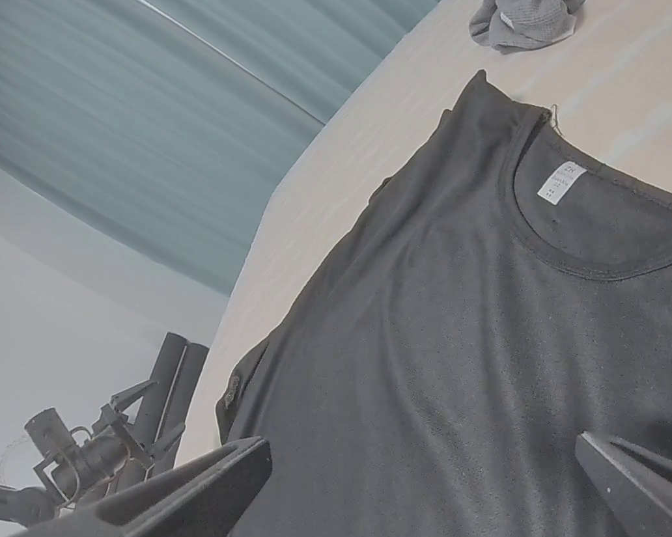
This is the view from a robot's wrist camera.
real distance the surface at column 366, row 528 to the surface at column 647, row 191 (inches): 11
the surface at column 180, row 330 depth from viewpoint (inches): 95
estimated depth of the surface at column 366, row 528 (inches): 7
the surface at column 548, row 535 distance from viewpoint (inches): 4
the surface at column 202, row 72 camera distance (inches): 60
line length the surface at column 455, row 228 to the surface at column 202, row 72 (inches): 69
